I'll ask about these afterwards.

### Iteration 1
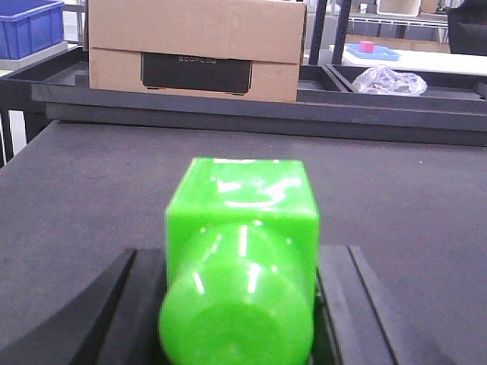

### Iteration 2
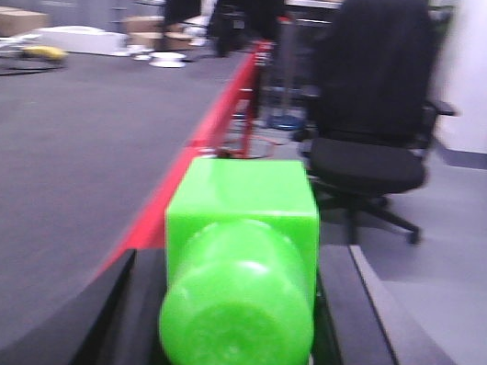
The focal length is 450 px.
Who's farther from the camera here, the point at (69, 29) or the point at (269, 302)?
the point at (69, 29)
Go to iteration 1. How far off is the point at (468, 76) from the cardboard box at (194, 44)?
around 143.3 centimetres
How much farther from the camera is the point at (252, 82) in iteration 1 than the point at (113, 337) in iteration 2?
89.6 centimetres
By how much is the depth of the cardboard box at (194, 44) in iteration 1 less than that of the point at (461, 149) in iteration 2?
201.4 centimetres
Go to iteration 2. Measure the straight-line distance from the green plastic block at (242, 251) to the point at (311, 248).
around 1.8 centimetres
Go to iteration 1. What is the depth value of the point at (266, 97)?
around 99.9 centimetres
